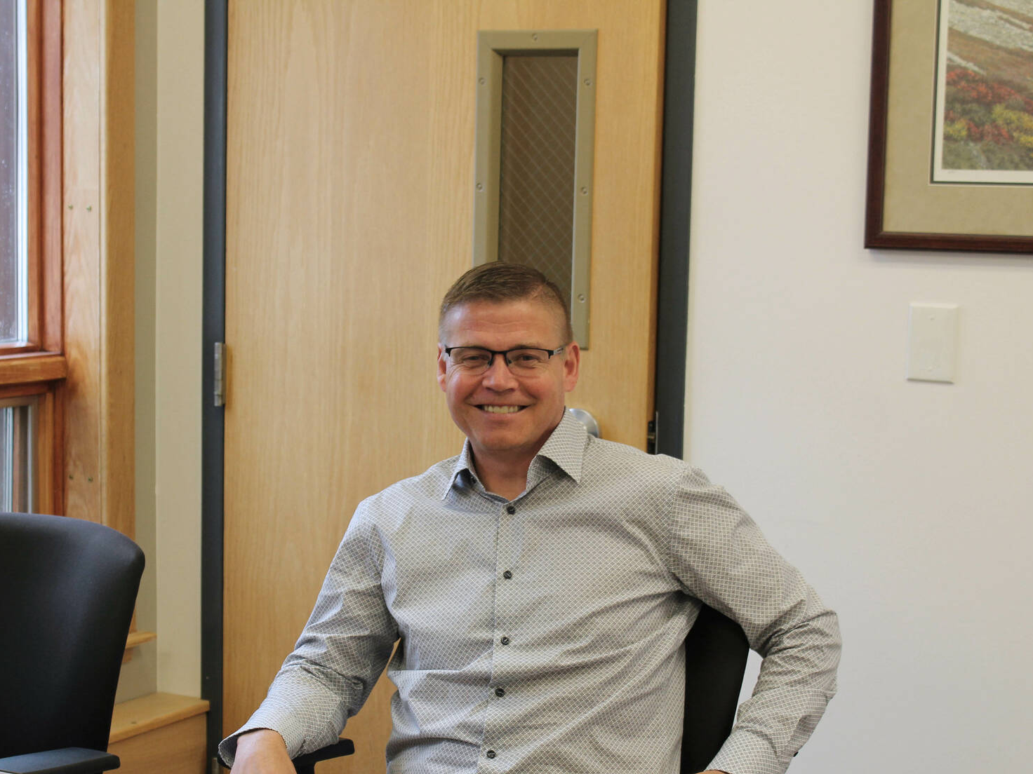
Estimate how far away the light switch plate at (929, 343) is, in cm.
233.6
